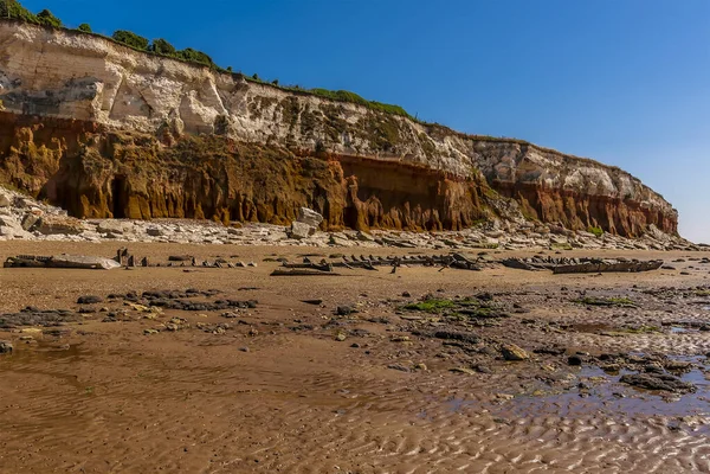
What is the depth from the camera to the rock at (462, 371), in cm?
695.9
